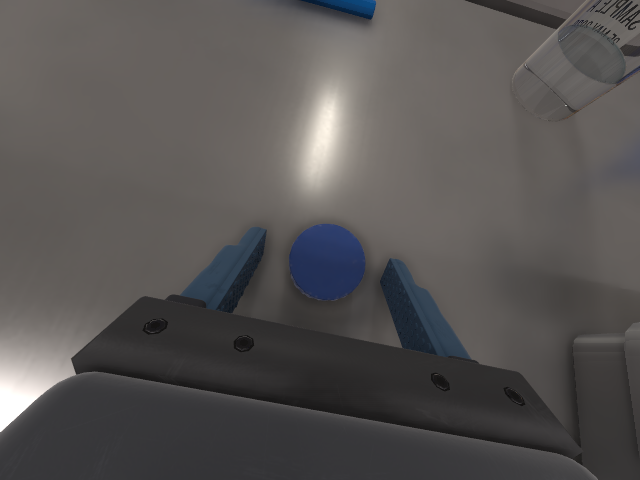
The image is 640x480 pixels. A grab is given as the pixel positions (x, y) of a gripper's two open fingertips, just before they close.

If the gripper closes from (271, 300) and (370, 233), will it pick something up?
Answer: Yes

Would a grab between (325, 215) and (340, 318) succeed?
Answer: Yes

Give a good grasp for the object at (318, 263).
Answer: [[288, 230], [358, 302]]

